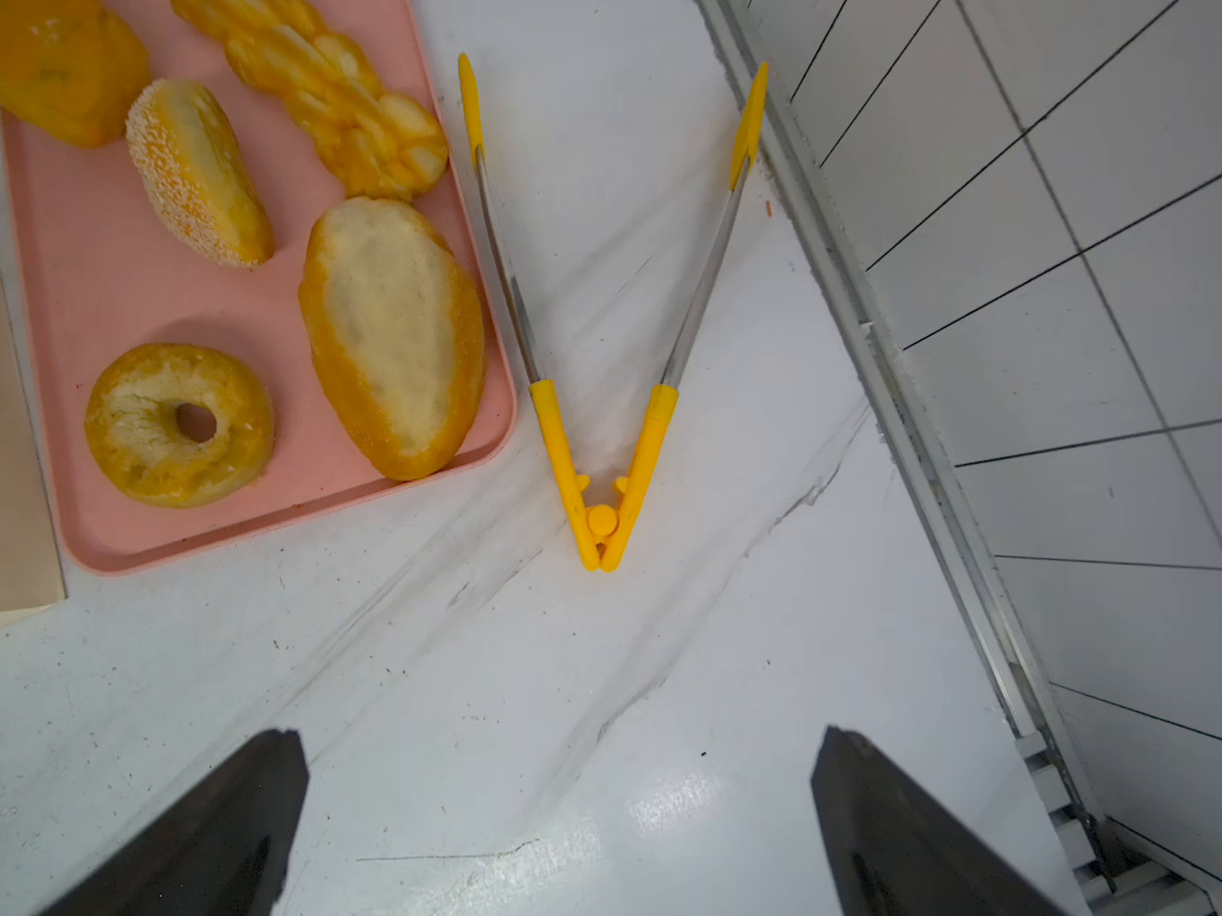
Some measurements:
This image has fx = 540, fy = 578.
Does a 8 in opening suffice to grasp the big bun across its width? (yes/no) Yes.
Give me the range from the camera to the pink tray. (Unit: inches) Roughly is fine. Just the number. 13
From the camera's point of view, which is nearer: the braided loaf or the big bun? big bun
